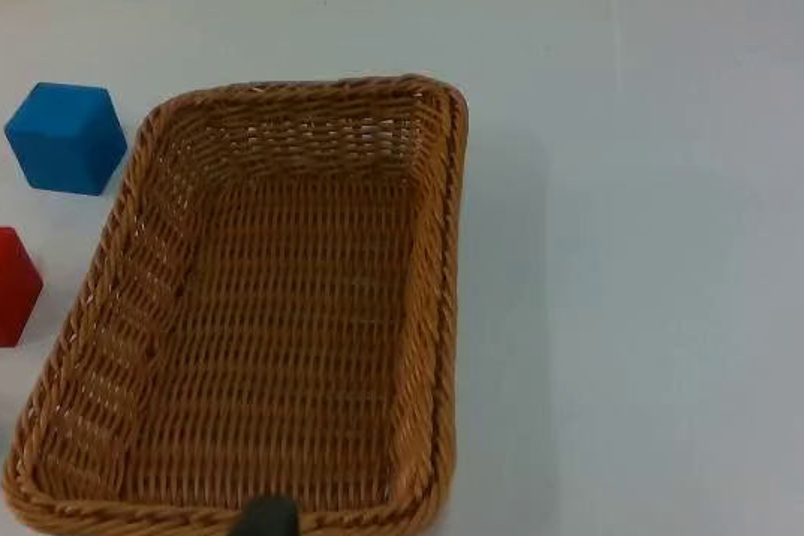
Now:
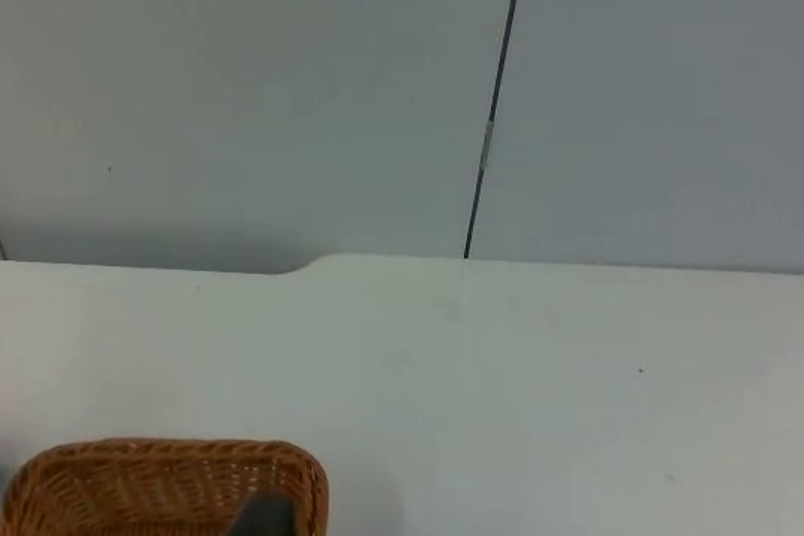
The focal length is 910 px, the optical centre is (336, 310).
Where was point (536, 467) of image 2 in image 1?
[697, 129]
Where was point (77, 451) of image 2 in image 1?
[206, 93]
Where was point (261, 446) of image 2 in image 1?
[395, 80]
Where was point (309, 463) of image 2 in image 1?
[446, 89]
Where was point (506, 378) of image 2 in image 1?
[661, 58]
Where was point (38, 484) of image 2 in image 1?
[170, 124]
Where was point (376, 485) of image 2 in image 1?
[517, 150]
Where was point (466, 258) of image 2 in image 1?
out of view
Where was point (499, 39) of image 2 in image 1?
out of view
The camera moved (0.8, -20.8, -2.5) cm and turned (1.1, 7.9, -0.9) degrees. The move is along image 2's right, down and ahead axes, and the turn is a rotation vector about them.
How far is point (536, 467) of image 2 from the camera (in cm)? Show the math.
In image 1: (697, 129)
Lens distortion: small
With the camera's turn undone = (697, 129) rotated by (-1.1, -7.9, 0.9) degrees = (560, 159)
Disparity in y = 159 - 467 = -308 px
Pixels from centre = 159 - 310 = -151 px
Depth = (focal length · move down - pixels from centre · move ahead) / disparity = (910 · (-20.8) - (-151) · (-2.5)) / (-308) = (-18928 - 377.5) / (-308) = -19305.5 / (-308) = 62.7 cm
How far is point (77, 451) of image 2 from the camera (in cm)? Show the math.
In image 1: (206, 93)
Lens distortion: small
With the camera's turn undone = (206, 93) rotated by (-1.1, -7.9, 0.9) degrees = (79, 102)
Disparity in y = 102 - 451 = -349 px
Pixels from centre = 102 - 310 = -208 px
Depth = (focal length · move down - pixels from centre · move ahead) / disparity = (910 · (-20.8) - (-208) · (-2.5)) / (-349) = (-18928 - 520) / (-349) = -19448 / (-349) = 55.7 cm
